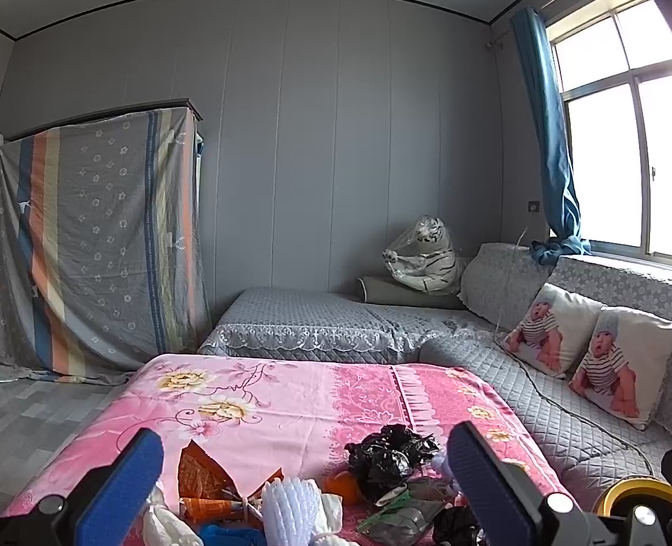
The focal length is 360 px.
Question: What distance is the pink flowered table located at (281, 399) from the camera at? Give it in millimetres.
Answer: approx. 594 millimetres

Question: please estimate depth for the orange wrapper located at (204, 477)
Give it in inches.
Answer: approx. 11.7 inches

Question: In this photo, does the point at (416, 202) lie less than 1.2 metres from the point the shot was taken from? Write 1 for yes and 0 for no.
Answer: 0

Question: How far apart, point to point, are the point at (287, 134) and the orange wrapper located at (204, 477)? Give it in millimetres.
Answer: approx. 2399 millimetres

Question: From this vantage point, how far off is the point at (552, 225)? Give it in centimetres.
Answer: approx. 181.0 centimetres

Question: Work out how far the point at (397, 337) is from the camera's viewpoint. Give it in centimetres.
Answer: approx. 157.8 centimetres

